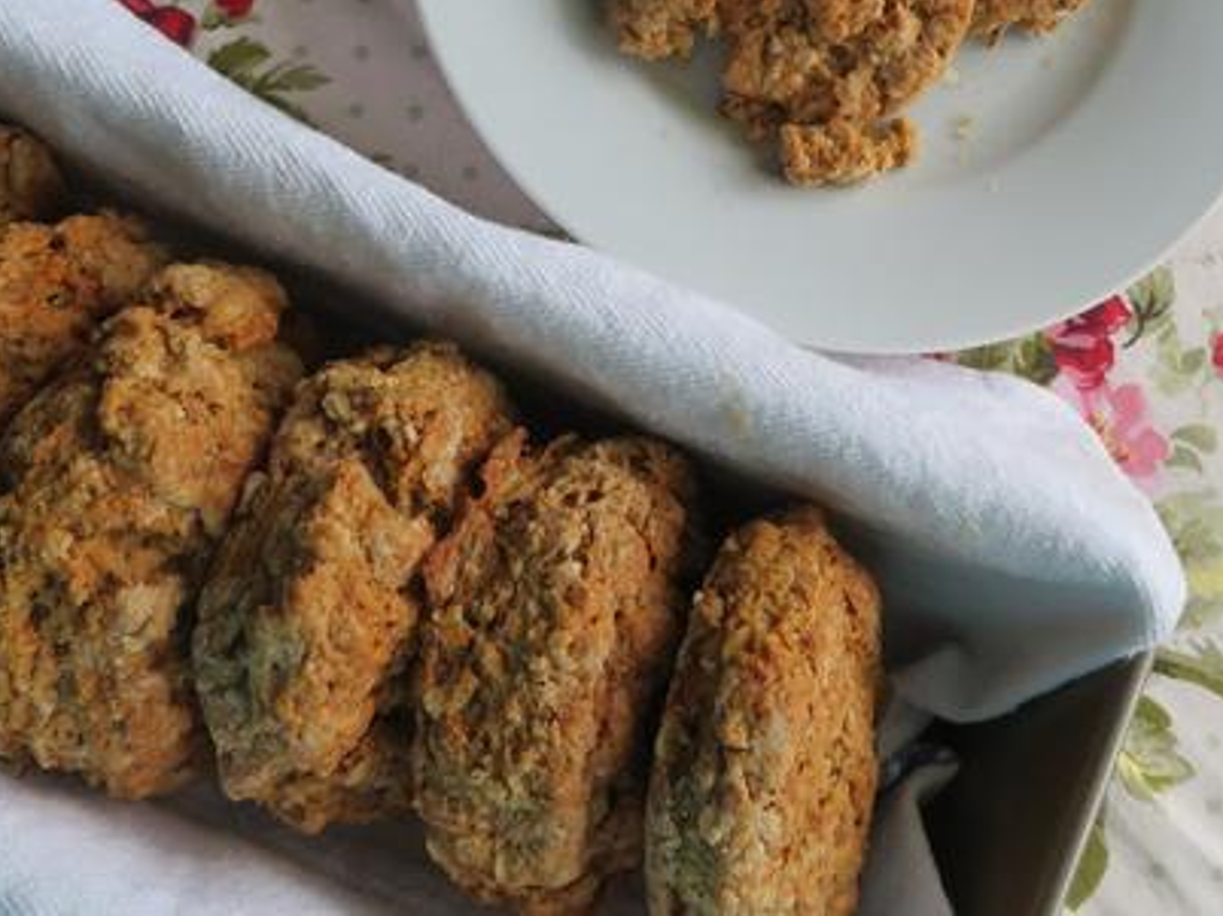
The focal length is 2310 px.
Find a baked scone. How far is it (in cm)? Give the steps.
Position in the image: (336, 579)
Endpoints: (269, 804), (409, 348)
Size in pixels = sqrt((409 - 269)**2 + (804 - 348)**2) = 477 px
True size ~ 6.8 cm
Distance from the camera = focal length * true size / size in pixels = 2310 * 6.8 / 477 = 32.9 cm
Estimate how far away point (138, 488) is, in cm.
33.3
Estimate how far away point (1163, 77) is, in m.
0.447
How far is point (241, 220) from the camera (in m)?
0.370
